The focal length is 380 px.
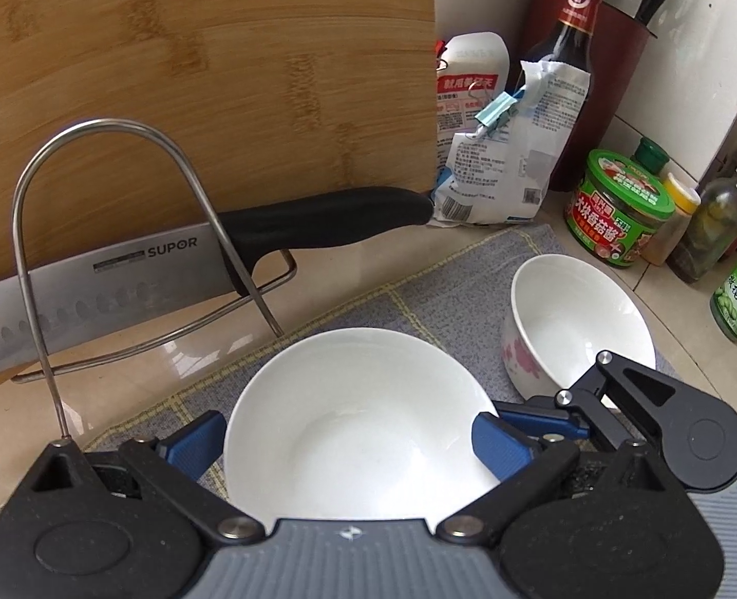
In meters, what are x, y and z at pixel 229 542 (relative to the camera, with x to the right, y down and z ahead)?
(-0.024, 0.043, 0.054)

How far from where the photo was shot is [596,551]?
4.6 centimetres

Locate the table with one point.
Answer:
(149, 359)

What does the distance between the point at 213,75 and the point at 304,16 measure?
0.174 feet

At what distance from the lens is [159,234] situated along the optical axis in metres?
0.14

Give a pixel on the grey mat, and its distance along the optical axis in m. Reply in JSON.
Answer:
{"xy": [448, 298], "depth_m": 0.259}

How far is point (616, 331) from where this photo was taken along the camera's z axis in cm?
22.0

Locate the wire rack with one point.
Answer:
[26,210]

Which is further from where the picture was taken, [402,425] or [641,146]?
[641,146]

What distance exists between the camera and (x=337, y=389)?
162mm

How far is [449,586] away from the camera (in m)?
0.04

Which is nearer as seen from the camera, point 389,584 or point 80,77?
point 389,584

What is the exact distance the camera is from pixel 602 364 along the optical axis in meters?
0.14

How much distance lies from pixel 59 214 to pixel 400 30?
194 millimetres

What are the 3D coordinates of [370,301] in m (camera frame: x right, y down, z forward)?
(0.001, 0.001, 0.244)

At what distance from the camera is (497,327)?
0.822 ft

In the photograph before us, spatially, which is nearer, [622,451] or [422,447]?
[622,451]

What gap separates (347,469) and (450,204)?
0.22 meters

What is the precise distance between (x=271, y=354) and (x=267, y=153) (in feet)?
0.35

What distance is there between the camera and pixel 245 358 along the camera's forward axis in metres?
0.20
